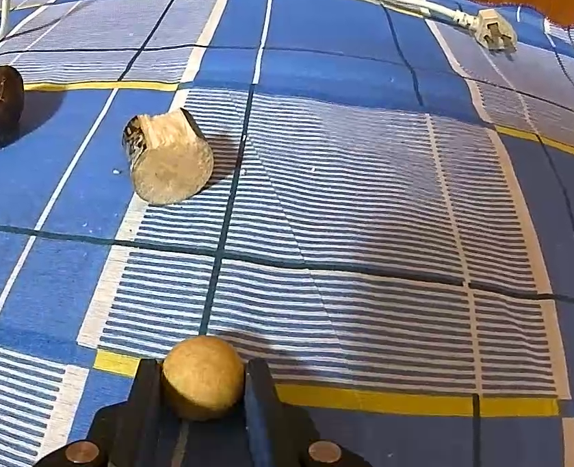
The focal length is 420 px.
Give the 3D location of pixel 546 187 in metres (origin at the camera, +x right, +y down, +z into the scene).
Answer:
(0.137, -0.025, 0.188)

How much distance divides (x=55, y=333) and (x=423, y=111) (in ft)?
0.664

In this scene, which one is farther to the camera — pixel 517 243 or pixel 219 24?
pixel 219 24

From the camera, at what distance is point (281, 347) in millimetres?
127

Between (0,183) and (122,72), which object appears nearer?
(0,183)

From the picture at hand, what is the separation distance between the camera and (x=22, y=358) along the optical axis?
0.369ft

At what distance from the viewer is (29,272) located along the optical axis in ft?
0.441

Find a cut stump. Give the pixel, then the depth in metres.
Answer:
(170, 165), 0.148 metres

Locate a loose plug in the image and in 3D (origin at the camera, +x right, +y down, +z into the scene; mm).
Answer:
(494, 31), at (171, -157, 276)

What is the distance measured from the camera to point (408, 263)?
0.499 feet

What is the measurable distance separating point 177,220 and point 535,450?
6.10 inches

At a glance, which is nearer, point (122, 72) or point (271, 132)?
point (271, 132)

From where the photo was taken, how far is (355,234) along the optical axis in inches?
6.24

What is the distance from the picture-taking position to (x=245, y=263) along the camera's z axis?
0.479 ft

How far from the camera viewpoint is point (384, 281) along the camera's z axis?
0.481ft

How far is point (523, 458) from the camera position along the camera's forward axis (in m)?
0.107

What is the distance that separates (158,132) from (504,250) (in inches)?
5.73

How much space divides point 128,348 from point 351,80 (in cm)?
18.3

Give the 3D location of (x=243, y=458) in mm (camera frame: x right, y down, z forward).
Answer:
(-10, 61, 103)

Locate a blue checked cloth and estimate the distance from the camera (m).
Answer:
(349, 192), 0.172 m
